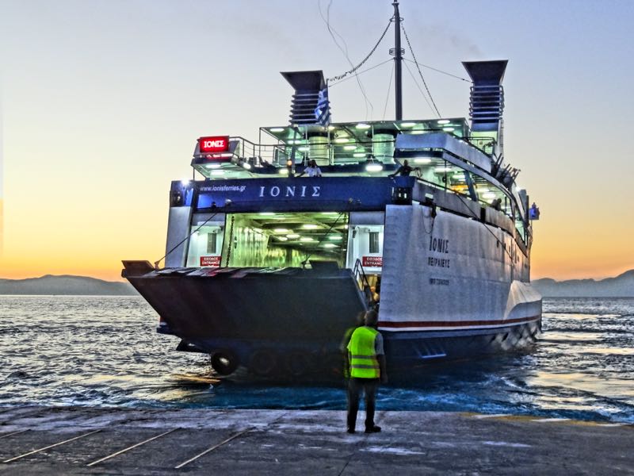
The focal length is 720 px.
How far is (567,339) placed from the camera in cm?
4262

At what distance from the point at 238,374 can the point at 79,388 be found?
14.4ft

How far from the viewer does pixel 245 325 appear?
57.5 feet

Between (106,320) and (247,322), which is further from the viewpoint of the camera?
(106,320)

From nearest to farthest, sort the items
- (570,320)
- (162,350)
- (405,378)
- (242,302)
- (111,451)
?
(111,451) < (242,302) < (405,378) < (162,350) < (570,320)

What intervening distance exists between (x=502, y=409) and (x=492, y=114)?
53.3 feet

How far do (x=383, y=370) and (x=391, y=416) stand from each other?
1.55m

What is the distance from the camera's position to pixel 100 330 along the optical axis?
53938mm

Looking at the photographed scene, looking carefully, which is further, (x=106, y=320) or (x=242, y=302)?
(x=106, y=320)

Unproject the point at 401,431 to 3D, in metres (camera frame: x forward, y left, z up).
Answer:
(9.60, -1.13, -2.60)

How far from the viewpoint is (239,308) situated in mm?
16938

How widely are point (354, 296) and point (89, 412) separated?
6403 mm

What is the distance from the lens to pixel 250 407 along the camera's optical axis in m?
14.9

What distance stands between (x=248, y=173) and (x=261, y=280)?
664cm

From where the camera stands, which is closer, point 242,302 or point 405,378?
point 242,302

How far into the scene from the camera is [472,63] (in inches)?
1132

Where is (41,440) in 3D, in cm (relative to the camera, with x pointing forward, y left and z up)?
(920, 354, -260)

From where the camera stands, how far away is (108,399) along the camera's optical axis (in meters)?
17.5

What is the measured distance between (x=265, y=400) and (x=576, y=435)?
26.2 ft

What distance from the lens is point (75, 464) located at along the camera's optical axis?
784cm

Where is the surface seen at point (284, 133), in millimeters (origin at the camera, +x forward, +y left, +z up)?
(25328, 1135, 3685)

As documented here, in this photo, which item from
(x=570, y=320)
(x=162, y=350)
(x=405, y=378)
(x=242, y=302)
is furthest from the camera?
(x=570, y=320)

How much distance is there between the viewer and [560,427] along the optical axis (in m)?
10.1
